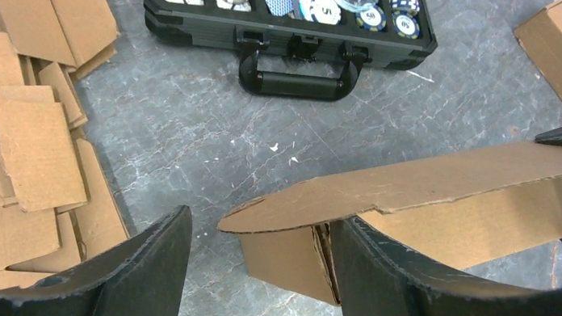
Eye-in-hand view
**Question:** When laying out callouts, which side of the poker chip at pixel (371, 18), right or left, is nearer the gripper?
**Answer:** left

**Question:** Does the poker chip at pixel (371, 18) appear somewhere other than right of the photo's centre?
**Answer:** no

